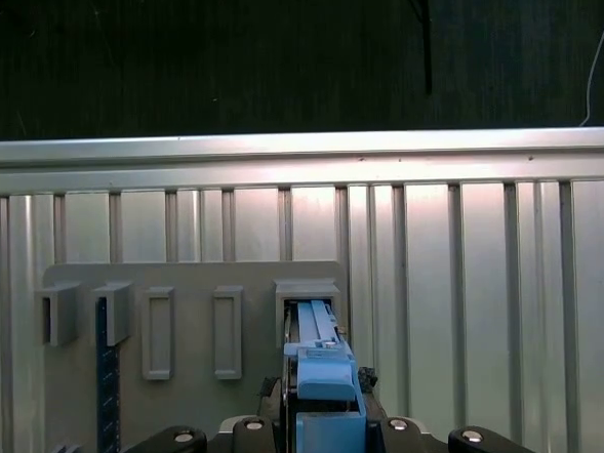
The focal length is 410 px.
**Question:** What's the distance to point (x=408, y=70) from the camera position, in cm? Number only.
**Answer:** 110.9

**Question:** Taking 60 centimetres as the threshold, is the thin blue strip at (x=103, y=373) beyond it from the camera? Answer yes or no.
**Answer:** no

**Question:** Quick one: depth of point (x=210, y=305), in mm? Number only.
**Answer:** 270

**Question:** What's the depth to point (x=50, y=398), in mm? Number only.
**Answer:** 269

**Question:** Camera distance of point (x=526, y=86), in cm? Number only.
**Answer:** 113.2

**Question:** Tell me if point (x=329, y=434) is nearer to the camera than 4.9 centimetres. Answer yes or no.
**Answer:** no

